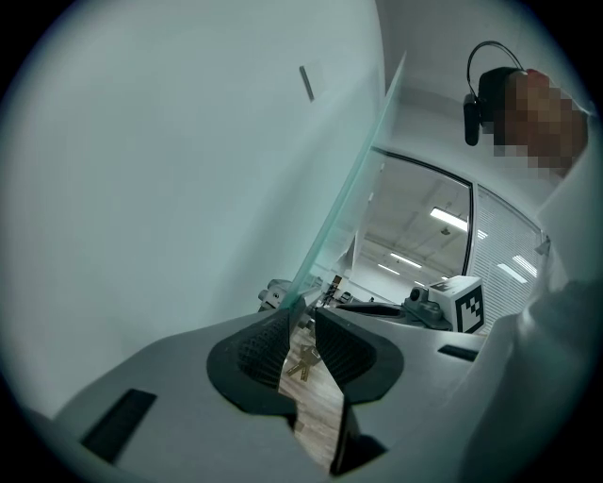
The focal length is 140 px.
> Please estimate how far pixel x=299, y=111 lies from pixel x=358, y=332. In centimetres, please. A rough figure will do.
36 centimetres
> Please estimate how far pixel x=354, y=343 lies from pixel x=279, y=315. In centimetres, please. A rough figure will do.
5 centimetres
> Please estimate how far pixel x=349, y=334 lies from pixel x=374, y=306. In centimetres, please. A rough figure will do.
15 centimetres
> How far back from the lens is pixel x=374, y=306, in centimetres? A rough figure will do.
18 centimetres
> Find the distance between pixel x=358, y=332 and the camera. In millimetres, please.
62 millimetres
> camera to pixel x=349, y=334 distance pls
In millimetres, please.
65 millimetres
